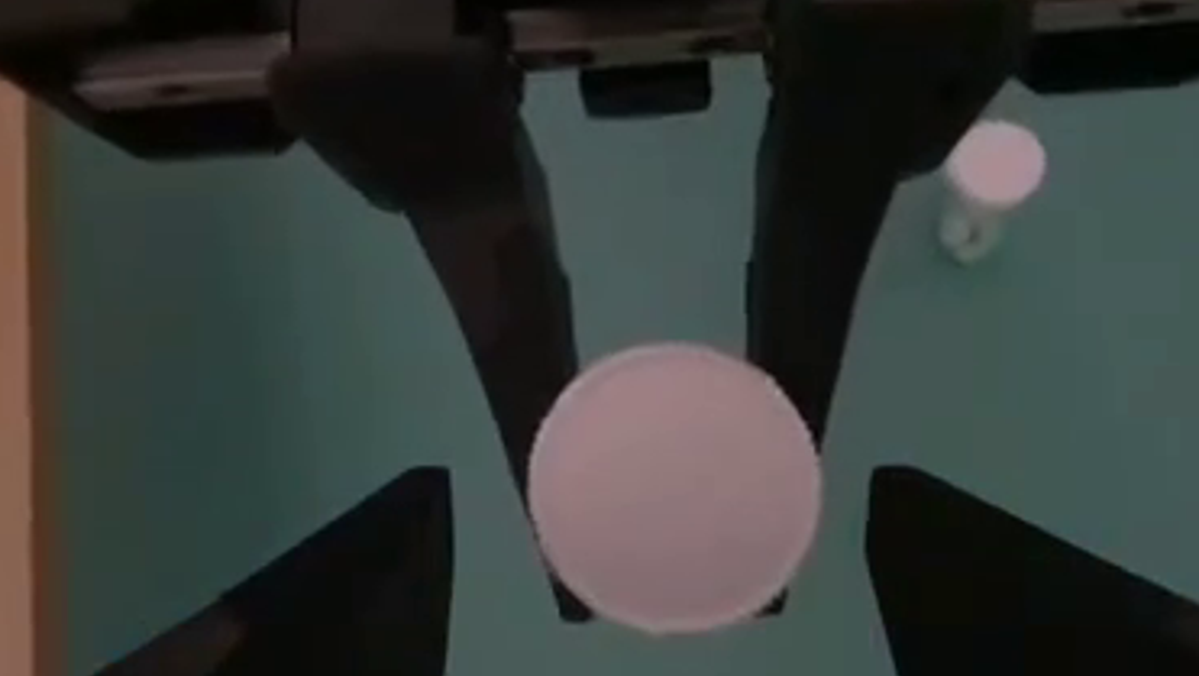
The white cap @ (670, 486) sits 9.4 cm from the camera.
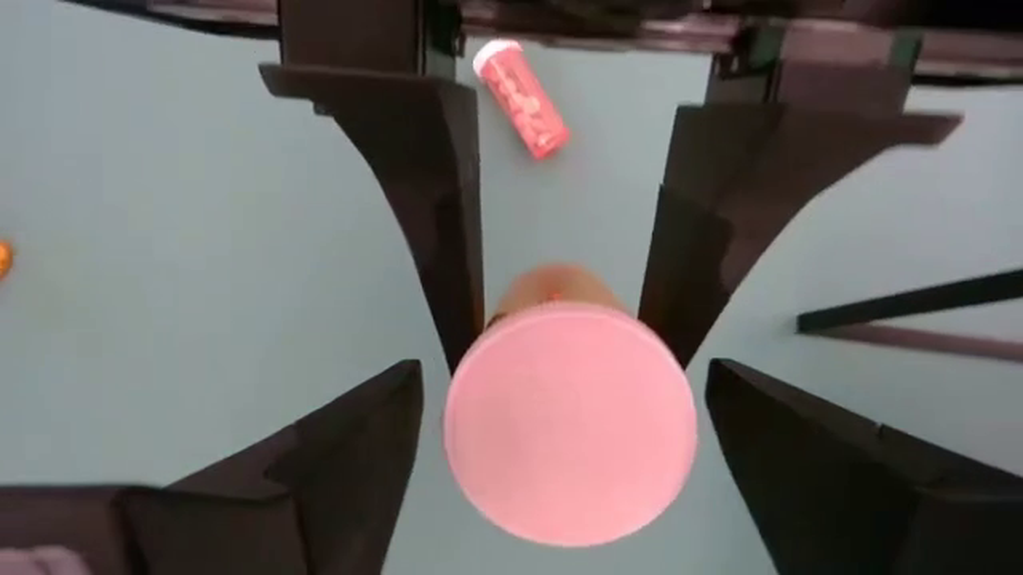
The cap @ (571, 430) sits 8.7 cm from the camera.
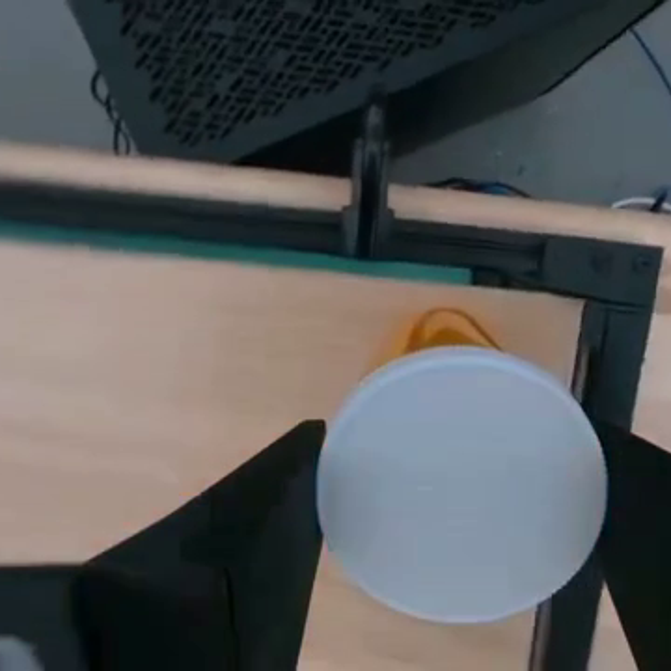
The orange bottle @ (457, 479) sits 9.0 cm from the camera.
